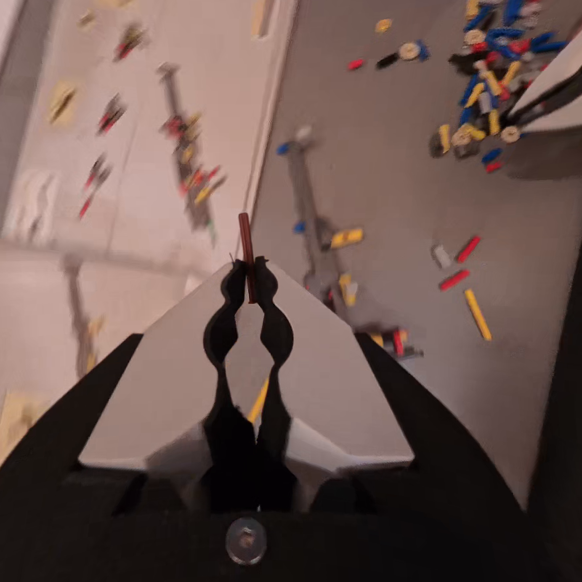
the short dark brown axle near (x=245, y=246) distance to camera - 15.1 cm
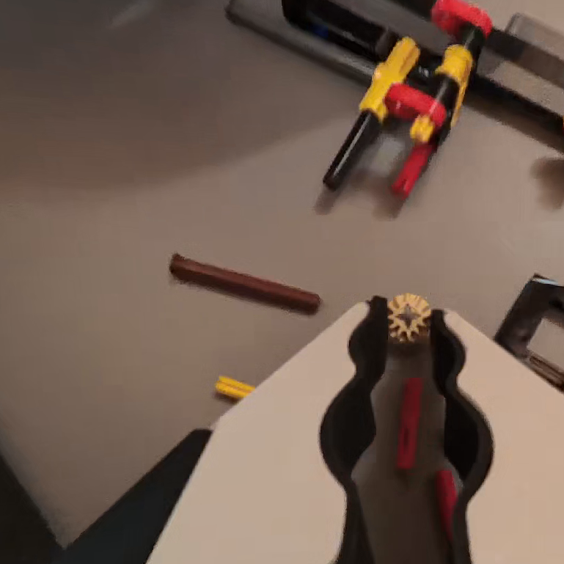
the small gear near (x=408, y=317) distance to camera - 15.1 cm
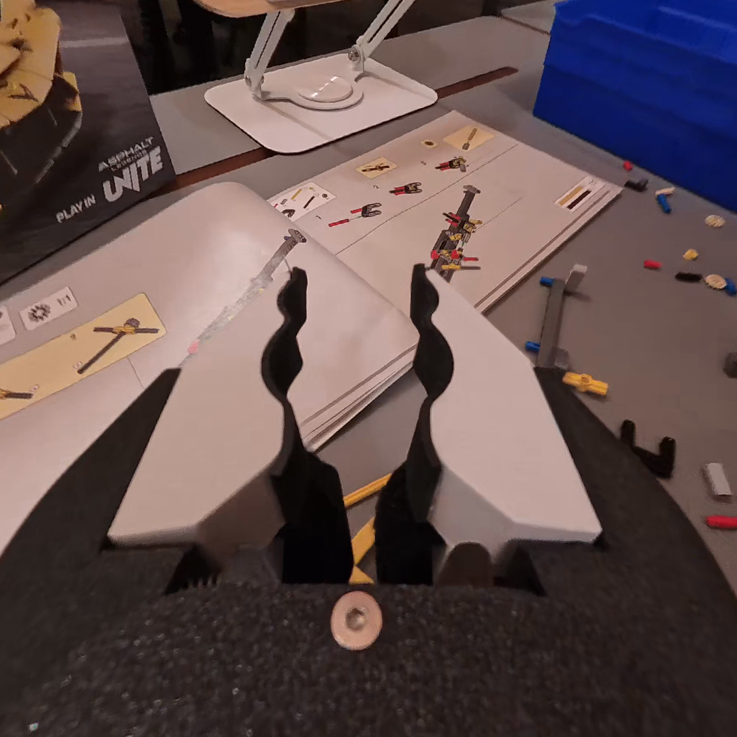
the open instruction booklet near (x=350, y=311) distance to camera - 26.3 cm
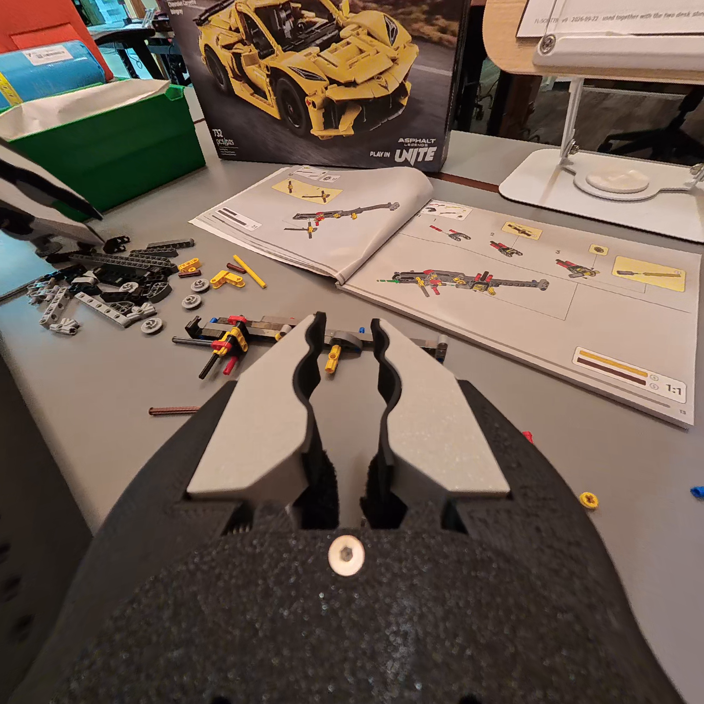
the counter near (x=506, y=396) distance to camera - 20.6 cm
